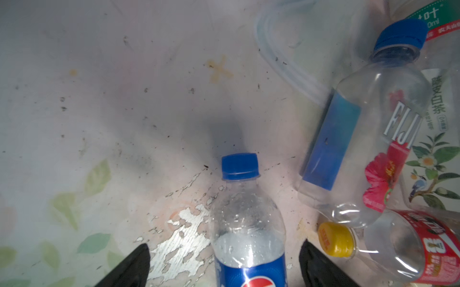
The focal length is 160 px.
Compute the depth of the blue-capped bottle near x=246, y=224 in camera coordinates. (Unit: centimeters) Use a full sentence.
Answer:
From the lens, the blue-capped bottle near x=246, y=224 is about 11.8 centimeters away.
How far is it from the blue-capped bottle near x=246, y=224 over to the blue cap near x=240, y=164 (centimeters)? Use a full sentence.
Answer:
As the crow flies, the blue-capped bottle near x=246, y=224 to the blue cap near x=240, y=164 is 4.1 centimeters.
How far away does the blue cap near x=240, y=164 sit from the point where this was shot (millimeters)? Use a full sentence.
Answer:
The blue cap near x=240, y=164 is at a depth of 126 millimeters.
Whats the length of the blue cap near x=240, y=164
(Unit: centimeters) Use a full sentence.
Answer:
A ruler laid along the blue cap near x=240, y=164 would read about 2.9 centimeters.
